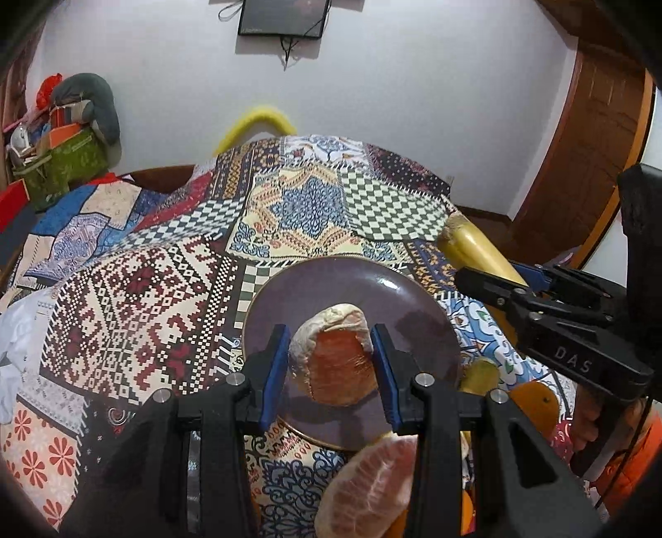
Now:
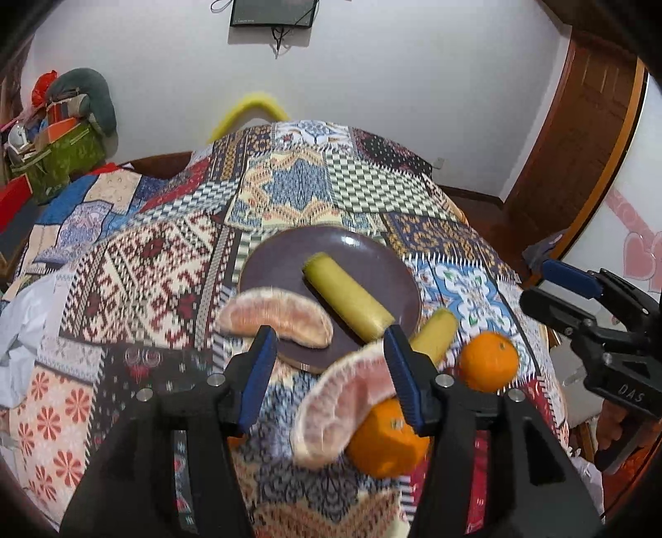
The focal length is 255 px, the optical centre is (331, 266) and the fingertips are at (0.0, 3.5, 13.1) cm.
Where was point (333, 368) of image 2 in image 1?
[366, 450]
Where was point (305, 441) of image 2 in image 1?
[332, 532]
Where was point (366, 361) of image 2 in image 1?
[408, 442]
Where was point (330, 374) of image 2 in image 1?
[362, 457]
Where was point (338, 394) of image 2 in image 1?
[374, 481]
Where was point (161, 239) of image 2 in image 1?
[151, 269]
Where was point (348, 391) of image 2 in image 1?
[387, 478]
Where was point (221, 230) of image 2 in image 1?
[221, 261]
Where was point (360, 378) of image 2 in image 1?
[402, 463]
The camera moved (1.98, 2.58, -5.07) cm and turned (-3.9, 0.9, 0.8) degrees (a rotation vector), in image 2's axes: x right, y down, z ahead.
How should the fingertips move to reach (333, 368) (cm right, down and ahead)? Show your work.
In image 1: (366, 450)
Lens distortion: too large to triangulate
Depth by eye ≈ 18.5 cm
Right of the camera ≈ 0.1 cm
Down from the camera ≈ 7.8 cm
From the fingertips = (right, down, depth) - fingertips = (0.1, 7.8, 18.5) - (0.0, 3.5, 13.1) = (0.1, 4.3, 5.4) cm
Would the fingertips close on that exact spot? no
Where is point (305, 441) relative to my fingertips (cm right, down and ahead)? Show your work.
In image 1: (332, 532)
Lens distortion: too large to triangulate
Depth by eye ≈ 14.7 cm
Right of the camera ≈ -1.8 cm
Down from the camera ≈ 12.3 cm
From the fingertips = (right, down, depth) - fingertips = (-1.8, 12.3, 14.7) - (0.0, 3.5, 13.1) = (-1.8, 8.8, 1.6) cm
Would the fingertips close on that exact spot? no
